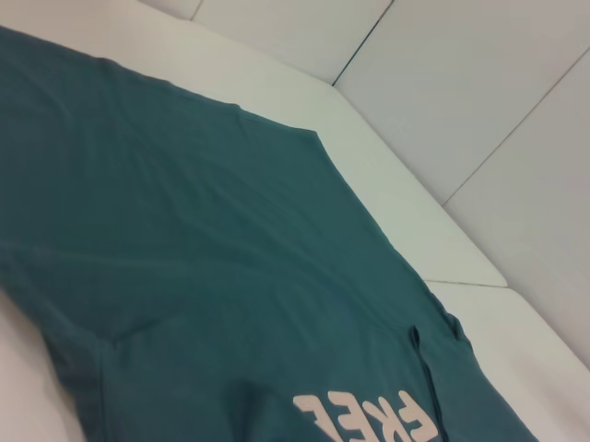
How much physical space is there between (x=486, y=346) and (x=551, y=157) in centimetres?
40.2

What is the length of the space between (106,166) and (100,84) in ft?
0.507

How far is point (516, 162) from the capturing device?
38.05 inches

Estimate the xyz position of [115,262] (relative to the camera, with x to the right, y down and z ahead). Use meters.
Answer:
(-0.126, 0.028, 0.410)

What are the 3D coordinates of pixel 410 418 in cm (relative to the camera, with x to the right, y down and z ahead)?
(10.3, 16.5, 48.1)

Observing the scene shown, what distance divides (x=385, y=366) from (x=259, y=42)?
75.4cm

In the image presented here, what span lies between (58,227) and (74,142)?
0.123 m

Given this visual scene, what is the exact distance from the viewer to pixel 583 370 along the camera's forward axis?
0.822m

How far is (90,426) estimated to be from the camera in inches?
11.84

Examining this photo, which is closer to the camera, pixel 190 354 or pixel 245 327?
pixel 190 354

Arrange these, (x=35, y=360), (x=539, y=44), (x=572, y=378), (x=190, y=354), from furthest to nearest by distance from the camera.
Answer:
(x=539, y=44) → (x=572, y=378) → (x=190, y=354) → (x=35, y=360)

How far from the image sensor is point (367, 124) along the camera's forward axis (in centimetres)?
118.4

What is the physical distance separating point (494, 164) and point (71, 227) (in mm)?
788

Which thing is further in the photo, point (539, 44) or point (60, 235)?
point (539, 44)

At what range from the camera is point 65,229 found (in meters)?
0.407

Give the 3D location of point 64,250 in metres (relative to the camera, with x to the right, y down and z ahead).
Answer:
(-0.155, 0.018, 0.389)

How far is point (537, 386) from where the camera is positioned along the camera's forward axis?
0.688 m

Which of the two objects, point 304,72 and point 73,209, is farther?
point 304,72

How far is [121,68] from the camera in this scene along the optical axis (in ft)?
2.169

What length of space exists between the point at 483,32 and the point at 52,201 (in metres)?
0.870

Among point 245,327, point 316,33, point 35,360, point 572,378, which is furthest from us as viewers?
point 316,33

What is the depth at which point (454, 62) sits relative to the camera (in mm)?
1065

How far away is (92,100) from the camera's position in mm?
572
